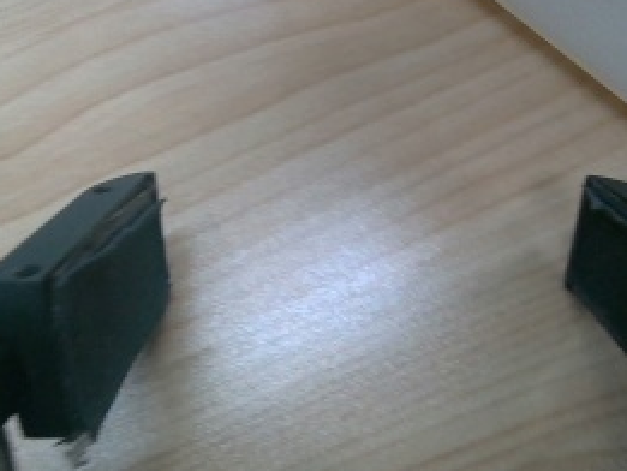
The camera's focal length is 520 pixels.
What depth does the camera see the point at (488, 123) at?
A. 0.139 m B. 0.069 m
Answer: A
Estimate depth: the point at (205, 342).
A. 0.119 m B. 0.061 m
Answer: A
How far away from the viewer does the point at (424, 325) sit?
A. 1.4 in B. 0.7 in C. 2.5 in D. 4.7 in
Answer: D
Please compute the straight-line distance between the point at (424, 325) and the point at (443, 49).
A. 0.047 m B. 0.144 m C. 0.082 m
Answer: C
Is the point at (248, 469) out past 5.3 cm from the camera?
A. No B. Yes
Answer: B
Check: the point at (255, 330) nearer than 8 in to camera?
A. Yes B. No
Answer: A
